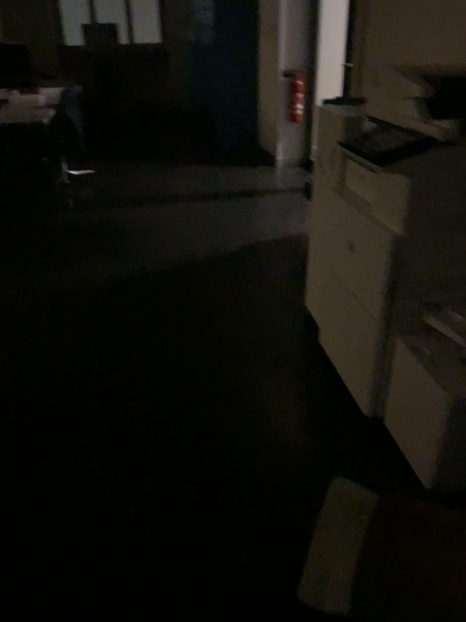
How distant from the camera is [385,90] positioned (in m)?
1.80

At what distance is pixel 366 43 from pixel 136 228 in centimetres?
202

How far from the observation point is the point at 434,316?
1.70 m

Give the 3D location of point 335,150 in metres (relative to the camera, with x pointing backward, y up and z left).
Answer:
(-2.05, 0.61, -0.41)

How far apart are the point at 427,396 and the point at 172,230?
2671 mm

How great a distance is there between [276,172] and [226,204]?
75cm

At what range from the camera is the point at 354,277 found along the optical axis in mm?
1828

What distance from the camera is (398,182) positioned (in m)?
1.69

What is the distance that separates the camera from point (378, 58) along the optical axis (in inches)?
116

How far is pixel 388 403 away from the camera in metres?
1.77

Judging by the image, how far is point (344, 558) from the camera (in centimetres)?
116

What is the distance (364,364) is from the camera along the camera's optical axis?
1859mm

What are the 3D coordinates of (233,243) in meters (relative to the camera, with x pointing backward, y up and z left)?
(-3.61, 0.43, -0.01)

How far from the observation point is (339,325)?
1975 mm

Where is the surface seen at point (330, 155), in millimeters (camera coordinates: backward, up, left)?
(-2035, 583, -385)
